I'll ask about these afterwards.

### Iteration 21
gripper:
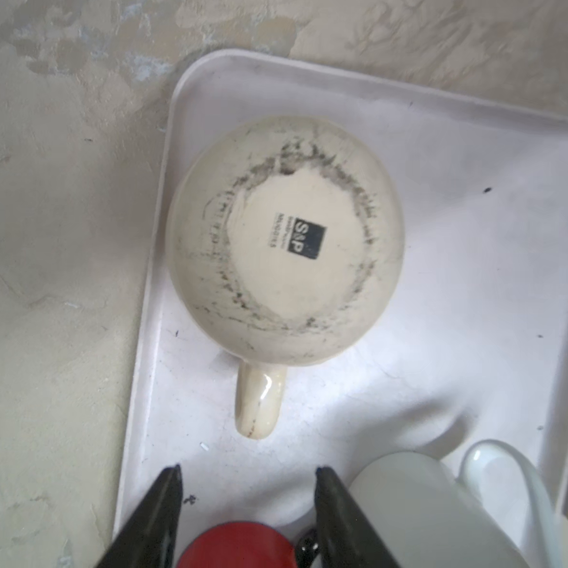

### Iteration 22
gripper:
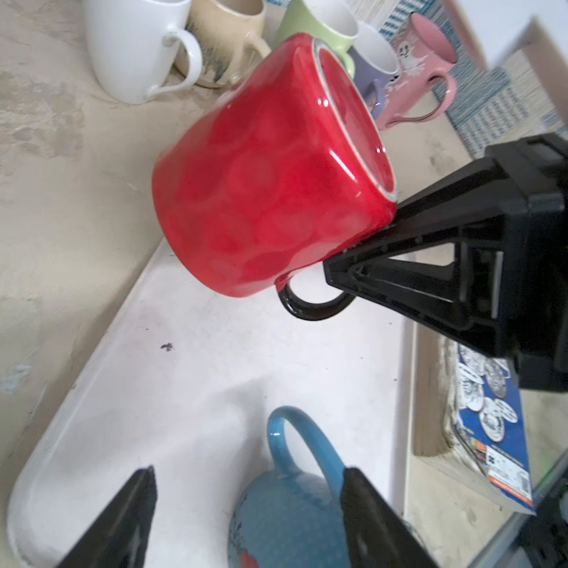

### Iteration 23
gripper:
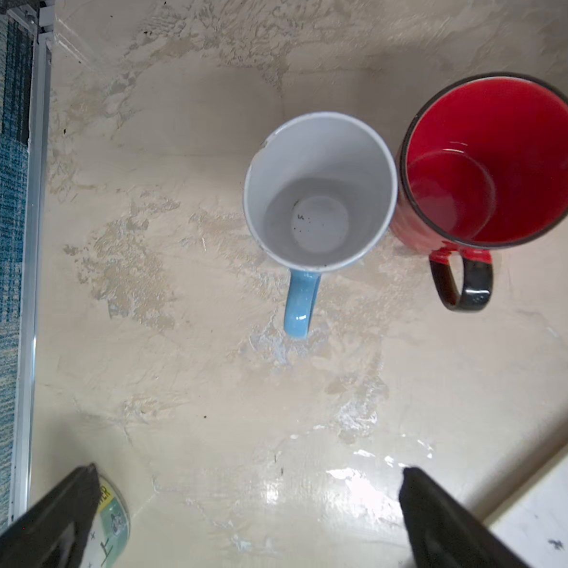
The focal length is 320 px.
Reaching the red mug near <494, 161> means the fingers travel 17.9 cm right, 4.9 cm up and 17.5 cm forward.
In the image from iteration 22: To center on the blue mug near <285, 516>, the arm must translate right.
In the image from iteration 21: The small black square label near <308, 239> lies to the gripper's right.
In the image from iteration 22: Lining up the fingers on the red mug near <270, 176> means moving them 0.9 cm right and 6.3 cm up.
